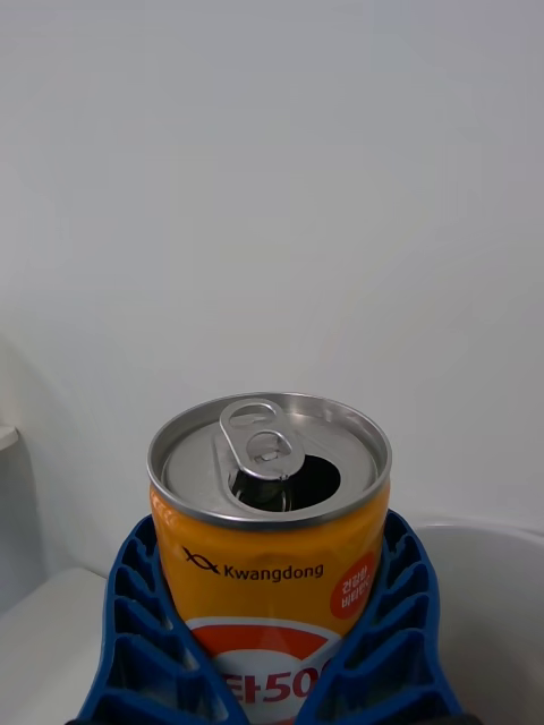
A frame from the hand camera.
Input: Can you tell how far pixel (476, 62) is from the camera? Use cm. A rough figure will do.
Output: 20cm
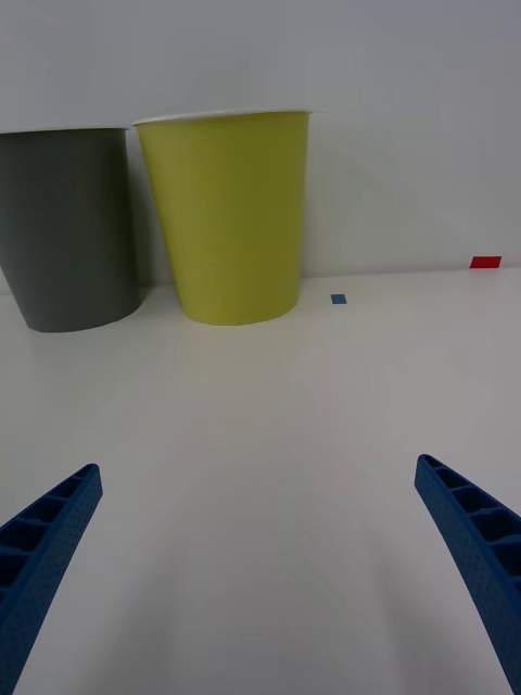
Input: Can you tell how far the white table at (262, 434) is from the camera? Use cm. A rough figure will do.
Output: 33cm
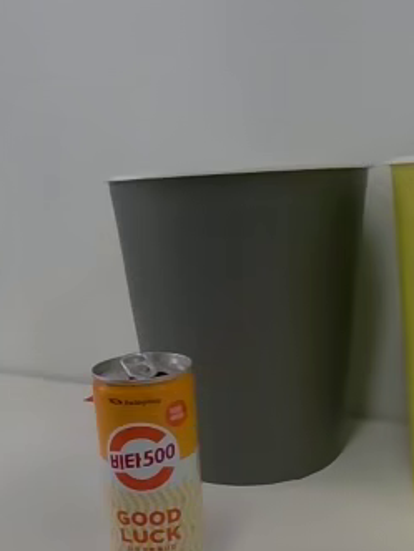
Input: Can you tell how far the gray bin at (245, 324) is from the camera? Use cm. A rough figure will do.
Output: 45cm
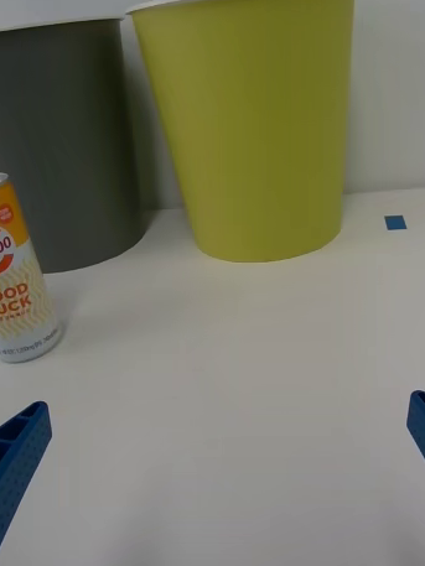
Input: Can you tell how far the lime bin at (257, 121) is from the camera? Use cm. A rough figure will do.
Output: 39cm
